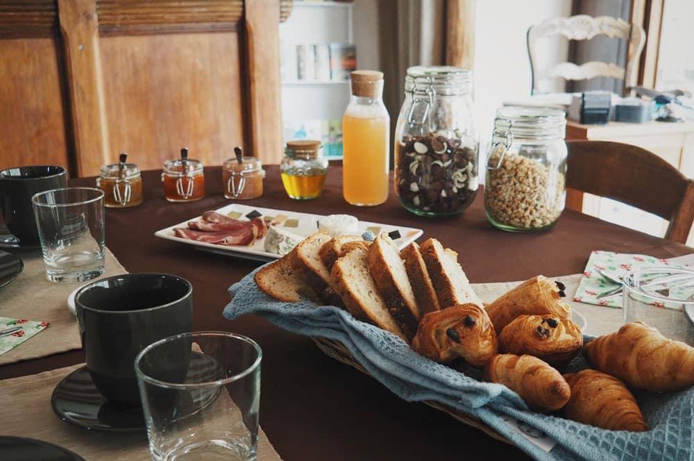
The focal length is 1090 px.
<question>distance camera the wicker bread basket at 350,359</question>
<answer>102.9 cm</answer>
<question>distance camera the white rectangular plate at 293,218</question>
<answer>148.1 cm</answer>
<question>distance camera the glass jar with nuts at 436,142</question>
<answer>147.1 cm</answer>
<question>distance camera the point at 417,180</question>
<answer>149.6 cm</answer>
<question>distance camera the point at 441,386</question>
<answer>93.3 cm</answer>
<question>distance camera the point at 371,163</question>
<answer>156.7 cm</answer>
